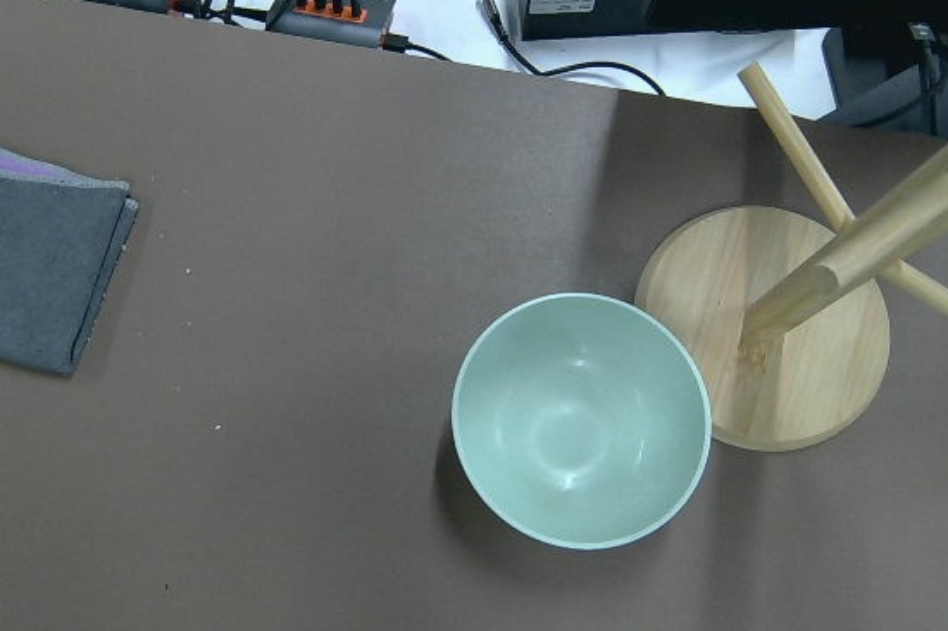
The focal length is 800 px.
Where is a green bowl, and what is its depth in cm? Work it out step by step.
Location: (581, 404)
Edge pixels: (452, 420), (709, 420)
Size in pixels = 709 - 452 = 257 px
Physical size ≈ 13.4 cm
Distance = focal length × physical size / size in pixels = 800 × 13.4 / 257 = 41.7 cm
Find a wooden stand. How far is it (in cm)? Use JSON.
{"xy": [769, 295], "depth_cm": 43.6}
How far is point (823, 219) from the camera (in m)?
0.504
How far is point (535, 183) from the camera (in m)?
0.513
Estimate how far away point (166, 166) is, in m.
0.521
